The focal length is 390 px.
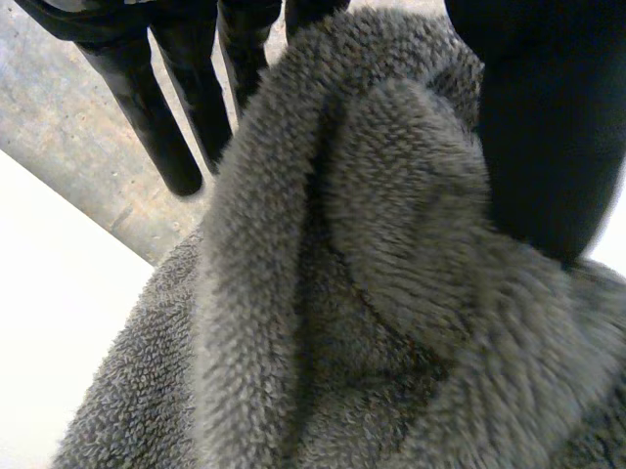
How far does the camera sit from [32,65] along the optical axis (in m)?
0.399

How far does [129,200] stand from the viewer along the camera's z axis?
449 millimetres

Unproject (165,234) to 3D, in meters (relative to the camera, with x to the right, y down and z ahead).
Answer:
(-0.180, -0.005, 0.466)

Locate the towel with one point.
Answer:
(372,293)

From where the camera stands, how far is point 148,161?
44.4 cm

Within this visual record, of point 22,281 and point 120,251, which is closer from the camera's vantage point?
point 22,281

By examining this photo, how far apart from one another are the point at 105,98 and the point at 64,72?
0.148 ft

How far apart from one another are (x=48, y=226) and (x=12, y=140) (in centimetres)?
12.9

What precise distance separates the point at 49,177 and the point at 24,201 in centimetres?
7.5

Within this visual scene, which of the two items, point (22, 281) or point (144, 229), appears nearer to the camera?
point (22, 281)

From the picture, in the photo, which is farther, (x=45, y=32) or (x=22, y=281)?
(x=45, y=32)

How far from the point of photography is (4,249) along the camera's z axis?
304 millimetres

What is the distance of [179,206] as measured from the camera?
0.462m

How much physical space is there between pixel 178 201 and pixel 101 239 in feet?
0.309

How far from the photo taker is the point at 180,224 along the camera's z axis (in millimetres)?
467

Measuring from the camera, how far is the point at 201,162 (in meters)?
0.460

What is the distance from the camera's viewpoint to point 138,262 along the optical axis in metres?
0.439

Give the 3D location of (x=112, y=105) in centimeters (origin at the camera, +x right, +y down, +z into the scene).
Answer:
(-22.3, -14.8, 42.3)
